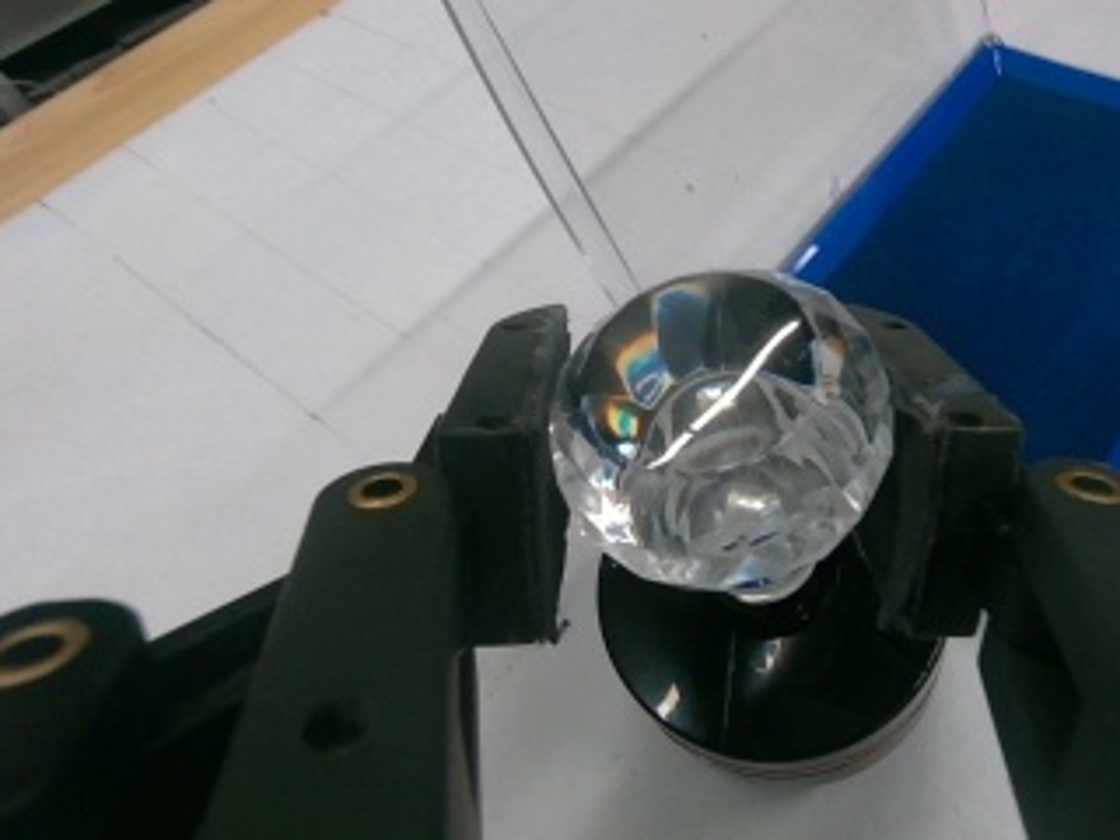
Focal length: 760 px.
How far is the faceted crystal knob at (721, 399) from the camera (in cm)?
9.4
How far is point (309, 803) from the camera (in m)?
0.047
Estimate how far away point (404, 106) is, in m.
0.250
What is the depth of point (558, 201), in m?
0.215
